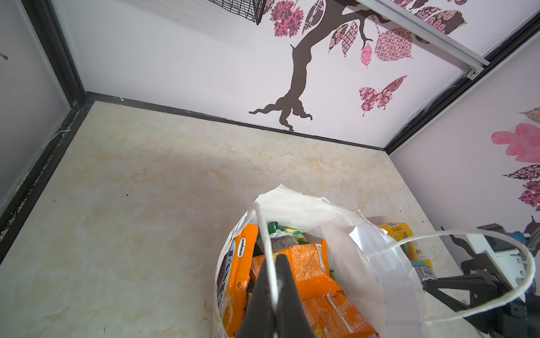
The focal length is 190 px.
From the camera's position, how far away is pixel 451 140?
737mm

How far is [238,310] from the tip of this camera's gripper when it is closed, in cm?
18.7

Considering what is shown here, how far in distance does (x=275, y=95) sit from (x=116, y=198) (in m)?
0.498

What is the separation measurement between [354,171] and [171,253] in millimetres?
643

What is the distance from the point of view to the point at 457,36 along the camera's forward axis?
0.586 m

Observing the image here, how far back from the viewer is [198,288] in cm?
34.6

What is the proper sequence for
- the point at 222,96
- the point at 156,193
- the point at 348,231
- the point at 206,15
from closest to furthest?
the point at 348,231
the point at 156,193
the point at 206,15
the point at 222,96

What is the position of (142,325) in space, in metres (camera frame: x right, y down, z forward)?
(-0.204, 0.240, 0.294)

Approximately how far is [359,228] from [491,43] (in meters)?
0.837

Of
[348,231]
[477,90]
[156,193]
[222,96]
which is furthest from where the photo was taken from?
[477,90]

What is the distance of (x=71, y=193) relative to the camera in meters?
0.355

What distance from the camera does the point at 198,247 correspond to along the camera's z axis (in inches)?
15.10

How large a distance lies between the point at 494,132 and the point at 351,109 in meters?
0.461

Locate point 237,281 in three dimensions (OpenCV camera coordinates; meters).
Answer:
(-0.047, 0.146, 0.246)

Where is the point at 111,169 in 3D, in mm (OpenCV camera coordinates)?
(-348, 17, 406)

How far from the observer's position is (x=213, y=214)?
1.422ft

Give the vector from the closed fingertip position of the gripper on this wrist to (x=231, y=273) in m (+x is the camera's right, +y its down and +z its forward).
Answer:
(-0.054, 0.088, 0.156)

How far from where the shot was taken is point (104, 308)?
0.950 ft

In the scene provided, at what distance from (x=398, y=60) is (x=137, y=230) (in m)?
0.847

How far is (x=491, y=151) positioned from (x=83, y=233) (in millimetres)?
1125

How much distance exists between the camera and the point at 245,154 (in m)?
0.573

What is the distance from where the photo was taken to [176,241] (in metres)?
0.375

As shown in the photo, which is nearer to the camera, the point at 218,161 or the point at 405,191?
the point at 218,161

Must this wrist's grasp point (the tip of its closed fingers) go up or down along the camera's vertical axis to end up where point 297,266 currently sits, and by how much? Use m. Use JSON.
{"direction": "down", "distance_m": 0.091}

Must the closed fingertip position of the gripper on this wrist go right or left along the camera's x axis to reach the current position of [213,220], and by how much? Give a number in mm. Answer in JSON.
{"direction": "left", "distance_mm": 133}

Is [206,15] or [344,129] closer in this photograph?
[206,15]

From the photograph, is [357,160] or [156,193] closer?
[156,193]
